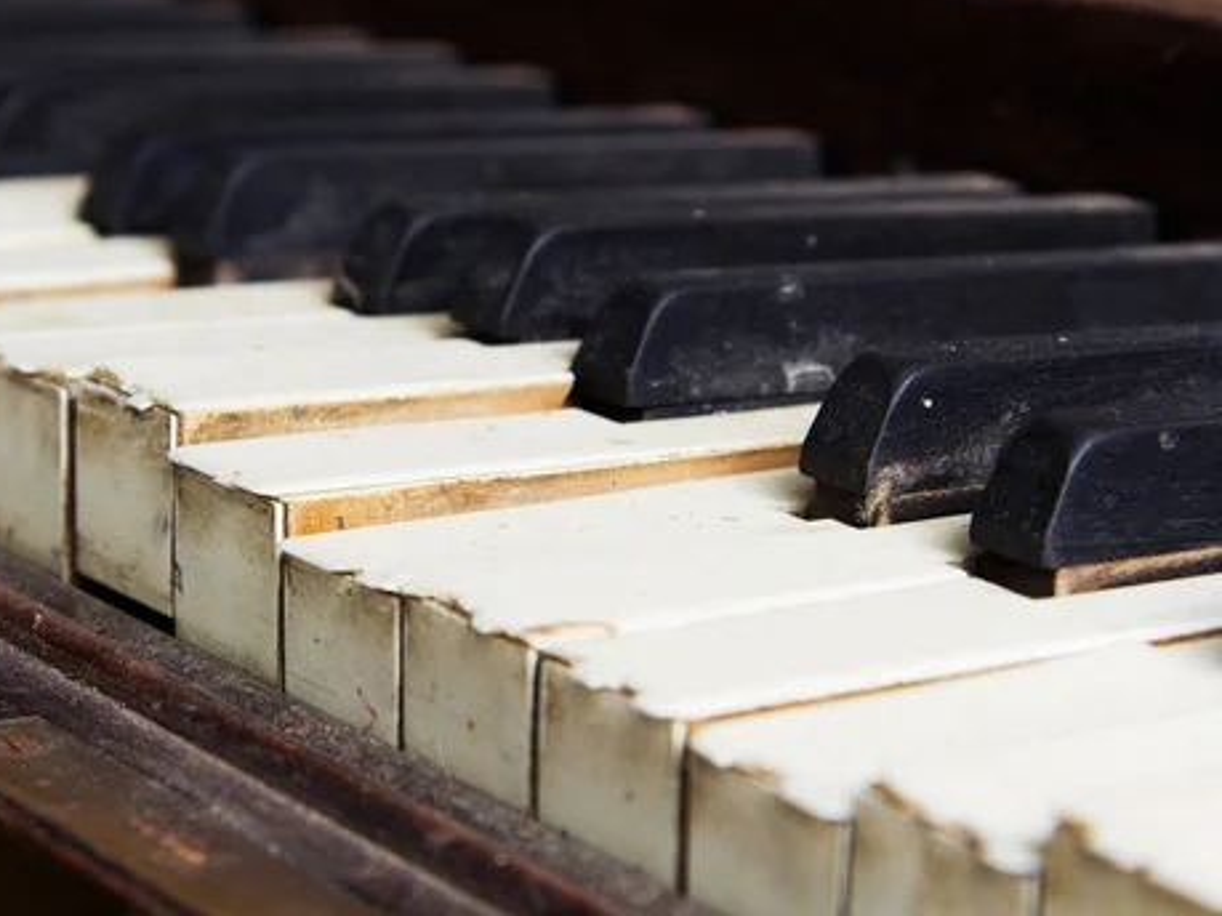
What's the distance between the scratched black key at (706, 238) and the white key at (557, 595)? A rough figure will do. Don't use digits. one hundred twenty-two millimetres
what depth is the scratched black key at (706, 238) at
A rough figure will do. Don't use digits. four hundred seventy-five millimetres
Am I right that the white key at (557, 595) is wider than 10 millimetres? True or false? true
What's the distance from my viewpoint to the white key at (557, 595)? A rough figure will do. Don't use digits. three hundred sixty-one millimetres
